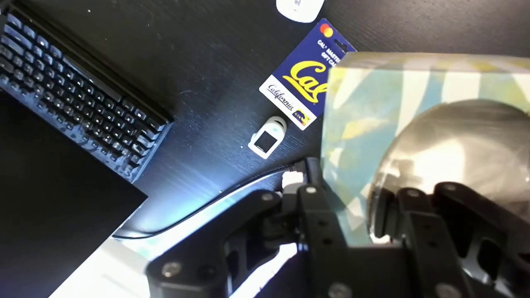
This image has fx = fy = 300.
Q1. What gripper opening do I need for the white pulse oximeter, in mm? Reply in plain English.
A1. That'd be about 35 millimeters.

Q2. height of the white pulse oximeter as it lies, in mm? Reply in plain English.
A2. It stands 37 millimeters high.

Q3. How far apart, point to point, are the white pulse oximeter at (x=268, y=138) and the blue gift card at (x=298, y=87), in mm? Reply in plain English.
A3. Roughly 85 millimeters in a straight line.

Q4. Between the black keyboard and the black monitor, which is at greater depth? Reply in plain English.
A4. the black keyboard

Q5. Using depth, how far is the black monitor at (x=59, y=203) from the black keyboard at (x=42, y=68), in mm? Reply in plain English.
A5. Straight line: 234 millimeters.

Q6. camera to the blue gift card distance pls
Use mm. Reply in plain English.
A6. Roughly 438 millimeters from the viewpoint.

